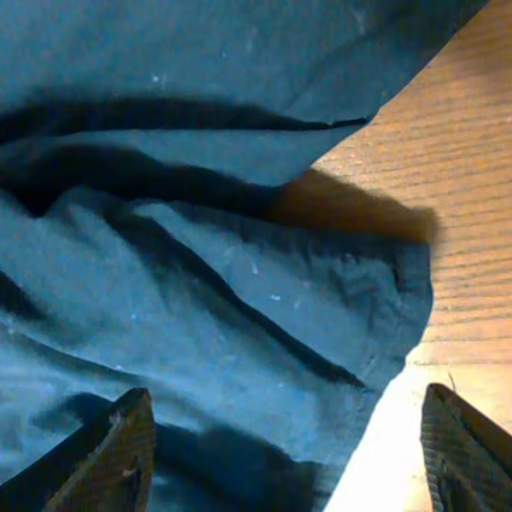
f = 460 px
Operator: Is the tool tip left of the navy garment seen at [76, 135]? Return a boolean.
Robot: False
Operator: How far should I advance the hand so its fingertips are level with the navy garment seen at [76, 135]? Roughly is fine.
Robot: Looks like 12 centimetres.
